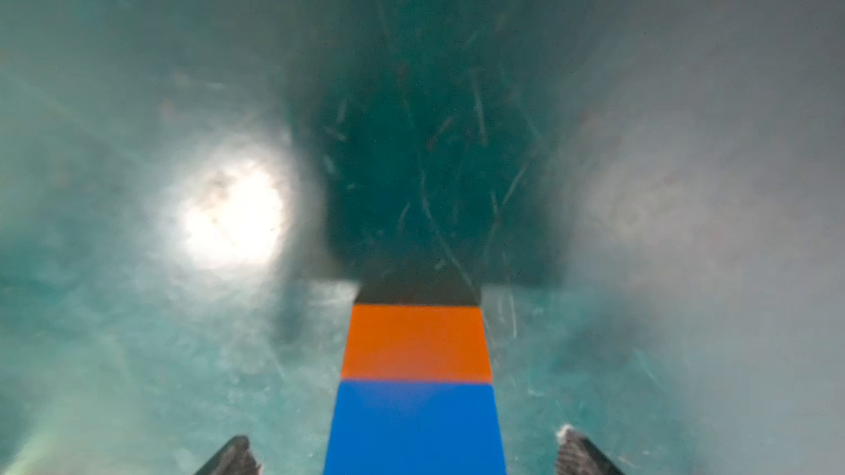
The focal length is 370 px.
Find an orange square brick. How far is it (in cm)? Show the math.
Pixel: (424, 344)
Edge pixels: (347, 341), (486, 345)
Size in the image = sqrt((486 - 347)^2 + (345 - 341)^2) = 139 px
True size: about 3.0 cm
Depth = focal length * true size / size in the image = 370 * 3.0 / 139 = 8.0 cm
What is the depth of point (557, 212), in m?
0.076
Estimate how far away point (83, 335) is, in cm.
10.6
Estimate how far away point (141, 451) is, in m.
0.148
